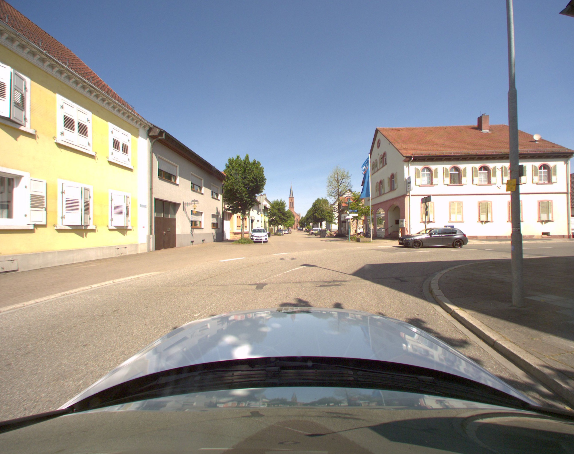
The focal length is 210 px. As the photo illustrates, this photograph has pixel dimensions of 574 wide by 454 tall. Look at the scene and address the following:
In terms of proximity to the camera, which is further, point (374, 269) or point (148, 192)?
point (148, 192)

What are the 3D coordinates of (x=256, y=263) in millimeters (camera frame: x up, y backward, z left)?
(-1528, -8854, 1419)

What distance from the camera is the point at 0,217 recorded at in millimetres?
6699

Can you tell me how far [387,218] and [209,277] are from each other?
80.6 feet

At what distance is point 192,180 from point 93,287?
13890 mm

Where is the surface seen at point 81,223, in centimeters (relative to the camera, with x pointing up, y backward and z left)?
(9, -844, 825)

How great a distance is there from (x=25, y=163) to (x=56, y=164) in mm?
926

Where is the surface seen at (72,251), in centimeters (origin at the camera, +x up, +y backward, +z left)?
(-97, -828, 842)

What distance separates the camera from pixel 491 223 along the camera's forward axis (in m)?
21.5

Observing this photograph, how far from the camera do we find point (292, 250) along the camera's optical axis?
14.0 metres

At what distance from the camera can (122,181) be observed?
1072cm

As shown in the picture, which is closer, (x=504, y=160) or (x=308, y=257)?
(x=308, y=257)

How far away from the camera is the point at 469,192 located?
21.5 meters

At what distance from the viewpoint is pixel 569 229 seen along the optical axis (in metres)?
21.2

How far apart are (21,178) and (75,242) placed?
2653mm

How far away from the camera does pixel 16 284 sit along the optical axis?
545 centimetres

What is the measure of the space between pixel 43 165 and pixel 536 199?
35.7 metres

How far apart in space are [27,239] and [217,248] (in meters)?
8.58

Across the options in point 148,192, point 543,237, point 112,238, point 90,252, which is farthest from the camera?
point 543,237

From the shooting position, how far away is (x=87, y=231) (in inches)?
351

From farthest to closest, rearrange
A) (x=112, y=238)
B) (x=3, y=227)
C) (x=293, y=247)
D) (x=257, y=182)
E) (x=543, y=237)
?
(x=543, y=237)
(x=257, y=182)
(x=293, y=247)
(x=112, y=238)
(x=3, y=227)

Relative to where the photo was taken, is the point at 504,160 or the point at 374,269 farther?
the point at 504,160

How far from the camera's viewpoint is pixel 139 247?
457 inches
